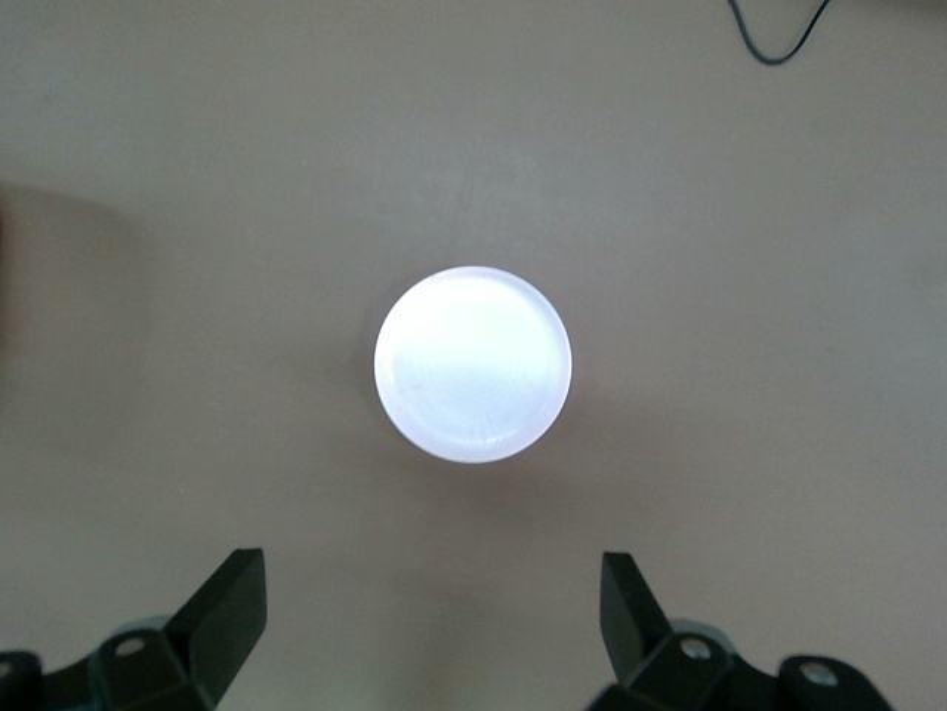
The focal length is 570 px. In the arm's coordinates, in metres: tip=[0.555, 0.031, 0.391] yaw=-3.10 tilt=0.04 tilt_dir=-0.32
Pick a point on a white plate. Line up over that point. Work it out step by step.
White plate: pixel (471, 351)
Spot straight below the gripper: (475, 378)
Error right in the image ≈ -0.004 m
Error up in the image ≈ 0.025 m
Image right, in the arm's axes = (cos(yaw), sin(yaw)) = (cos(-3.10), sin(-3.10)) = (-0.999, -0.042)
Image up, in the arm's axes = (-sin(yaw), cos(yaw)) = (0.042, -0.999)
Move = error right · image right + error up · image up = -0.004 · (-0.999, -0.042) + 0.025 · (0.042, -0.999) = (0.005, -0.025) m
Goal = tip + move = (0.555, 0.031) + (0.005, -0.025) = (0.560, 0.006) m
Length of the move = √(0.005² + (-0.025)²) = 0.025 m
Lined up before moving (within 0.02 m)? 0.025 ≥ 0.02, so no
